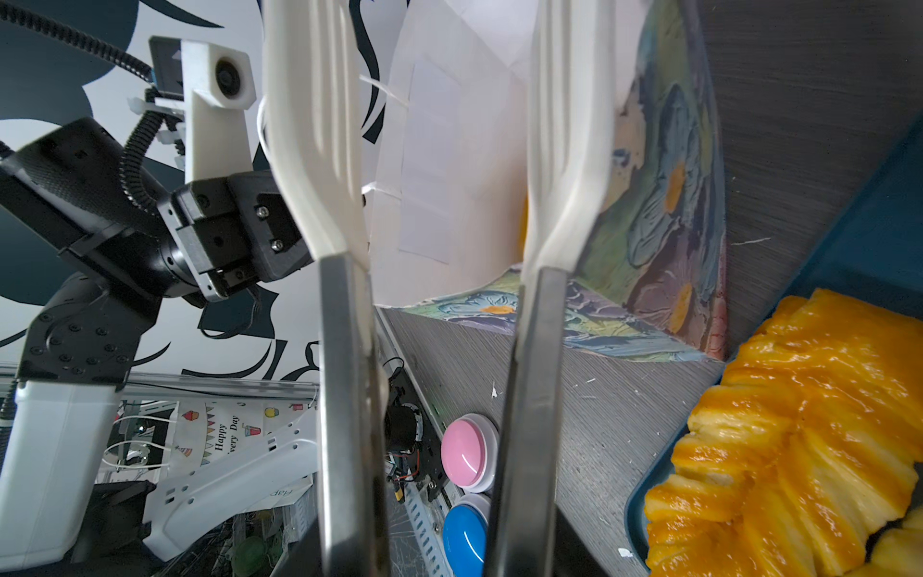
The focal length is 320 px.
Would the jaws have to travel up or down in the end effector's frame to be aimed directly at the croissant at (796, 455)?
down
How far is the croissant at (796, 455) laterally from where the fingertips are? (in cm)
right 22.2
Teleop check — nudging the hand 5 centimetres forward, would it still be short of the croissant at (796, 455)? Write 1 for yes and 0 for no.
1
